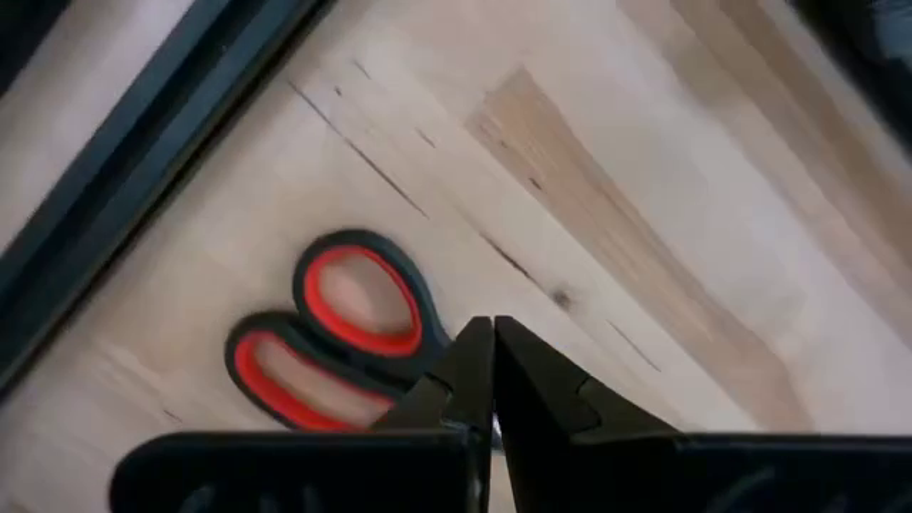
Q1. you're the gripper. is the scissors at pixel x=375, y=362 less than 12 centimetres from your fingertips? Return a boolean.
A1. True

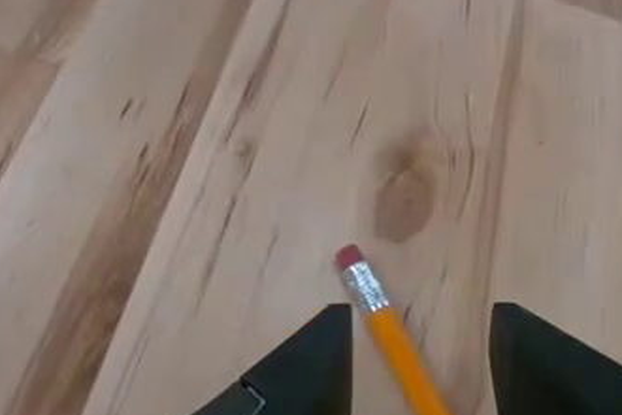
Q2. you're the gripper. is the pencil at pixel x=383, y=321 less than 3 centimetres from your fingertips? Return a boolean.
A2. False

